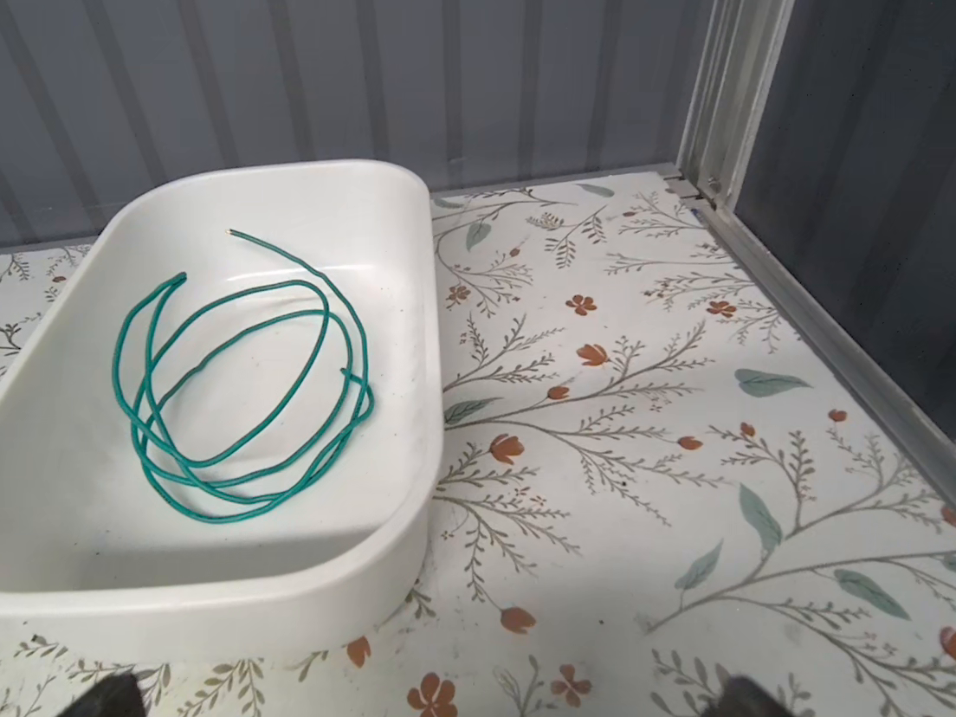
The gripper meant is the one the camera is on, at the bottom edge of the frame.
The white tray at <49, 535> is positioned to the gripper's left.
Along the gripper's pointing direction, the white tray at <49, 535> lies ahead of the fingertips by 111 millimeters.
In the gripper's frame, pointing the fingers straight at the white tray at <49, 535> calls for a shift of 140 millimeters left and 61 millimeters down.
